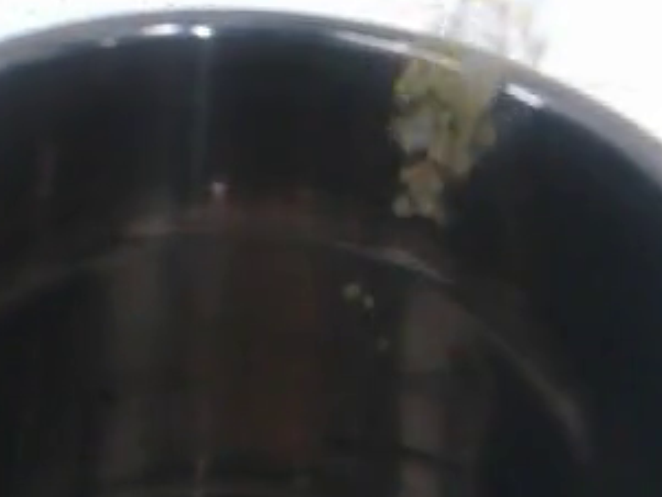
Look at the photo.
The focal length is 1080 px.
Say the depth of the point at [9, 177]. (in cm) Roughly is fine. 10cm
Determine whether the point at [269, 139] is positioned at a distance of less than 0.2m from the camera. Yes
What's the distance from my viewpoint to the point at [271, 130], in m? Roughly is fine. 0.11m
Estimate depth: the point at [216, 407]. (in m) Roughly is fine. 0.13m
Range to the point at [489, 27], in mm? 265mm
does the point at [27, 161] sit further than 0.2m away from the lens No
